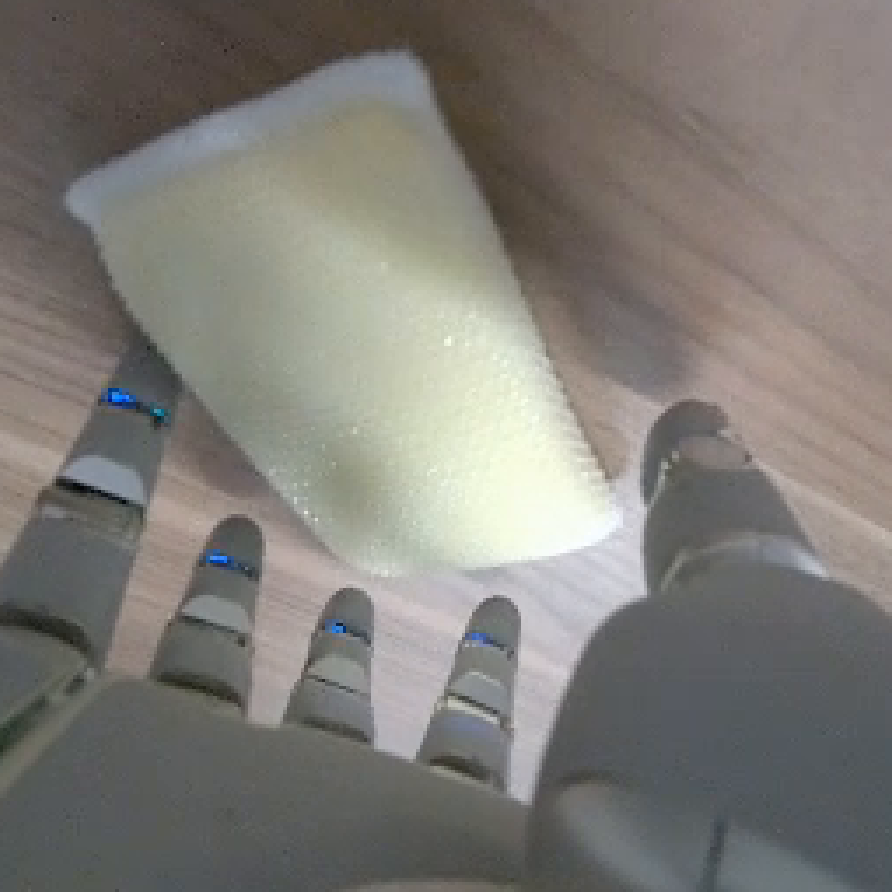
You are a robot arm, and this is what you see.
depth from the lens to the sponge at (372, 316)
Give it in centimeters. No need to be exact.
approx. 14 cm
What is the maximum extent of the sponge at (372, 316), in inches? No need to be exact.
approx. 4 in
